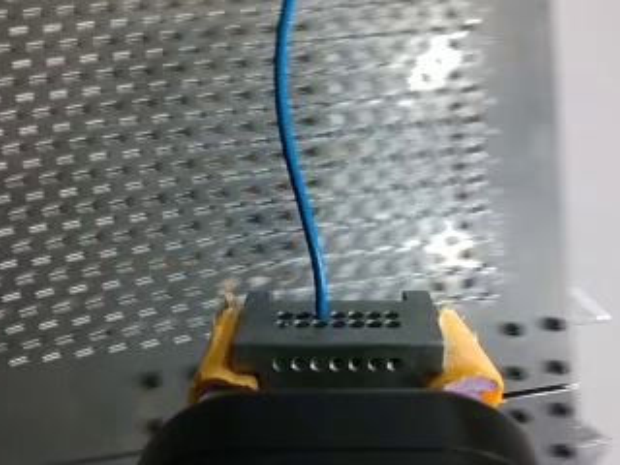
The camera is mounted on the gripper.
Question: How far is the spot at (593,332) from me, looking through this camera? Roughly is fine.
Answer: 42 centimetres

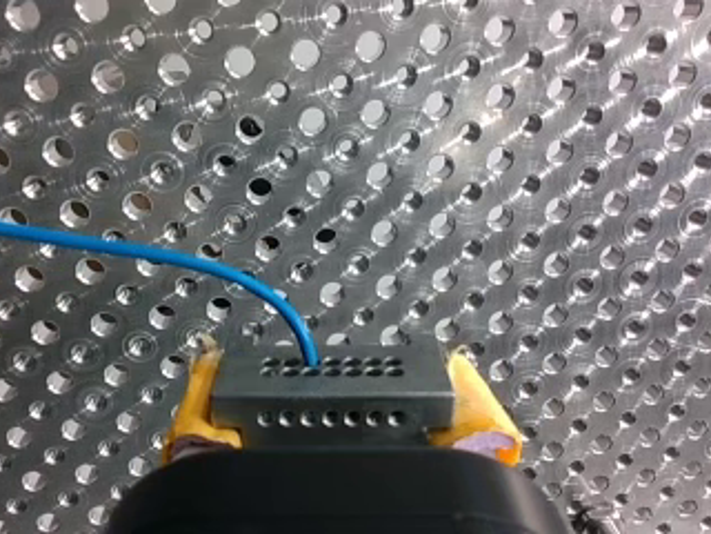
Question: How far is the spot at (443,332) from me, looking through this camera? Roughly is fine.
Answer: 25 centimetres

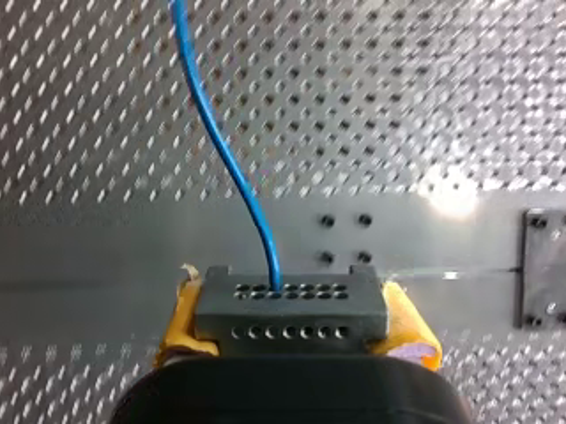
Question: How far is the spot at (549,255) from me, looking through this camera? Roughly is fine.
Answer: 43 centimetres

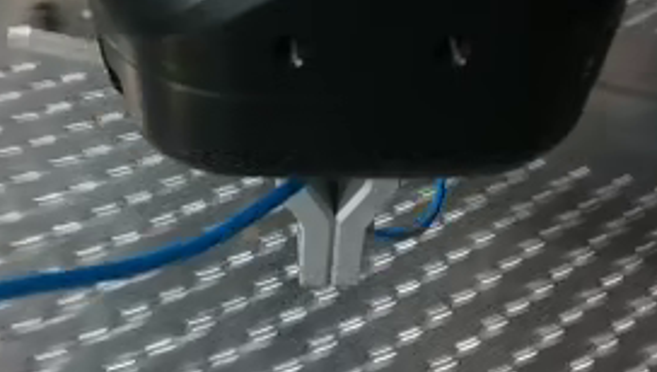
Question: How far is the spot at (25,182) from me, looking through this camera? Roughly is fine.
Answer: 25 centimetres

